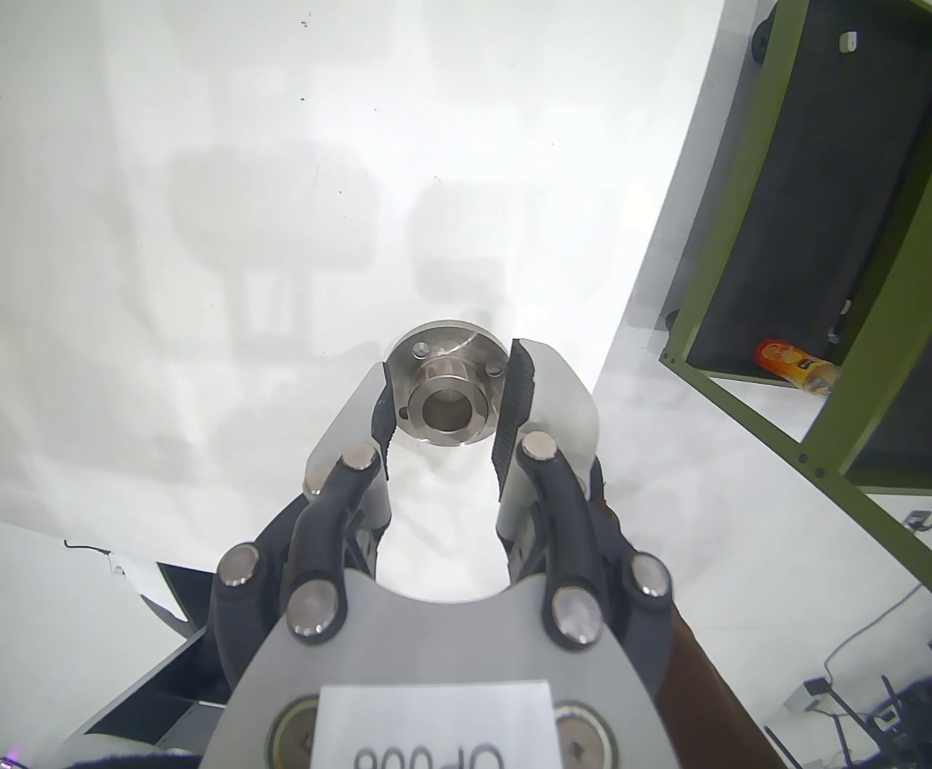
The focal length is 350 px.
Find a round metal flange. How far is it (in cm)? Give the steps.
Pixel: (448, 367)
Endpoints: (435, 444), (452, 320)
Span in pixels = √((452 - 435)² + (444 - 320)²) = 125 px
True span ≈ 4.6 cm
Depth = focal length × true span / span in pixels = 350 × 4.6 / 125 = 12.9 cm
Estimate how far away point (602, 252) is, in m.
0.124
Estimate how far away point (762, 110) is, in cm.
48.2
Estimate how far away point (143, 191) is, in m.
0.121
